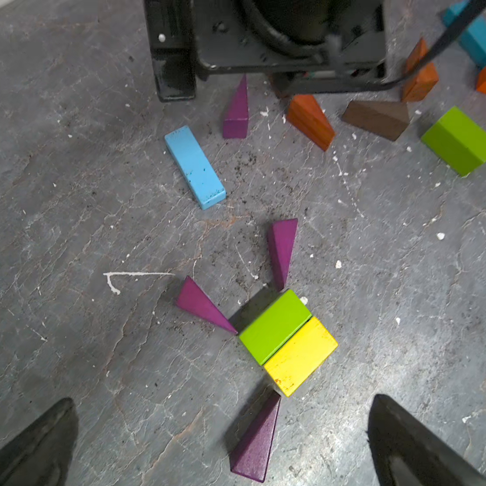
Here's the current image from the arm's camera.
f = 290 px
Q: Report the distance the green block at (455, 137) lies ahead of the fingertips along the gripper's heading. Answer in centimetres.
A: 25 centimetres
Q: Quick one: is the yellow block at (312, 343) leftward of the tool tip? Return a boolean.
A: false
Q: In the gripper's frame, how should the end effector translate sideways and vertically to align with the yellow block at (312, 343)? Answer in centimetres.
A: right 7 centimetres and down 8 centimetres
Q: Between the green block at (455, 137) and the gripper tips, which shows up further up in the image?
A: the green block at (455, 137)
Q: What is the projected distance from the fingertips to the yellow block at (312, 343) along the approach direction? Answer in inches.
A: 5 inches
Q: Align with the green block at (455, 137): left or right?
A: right
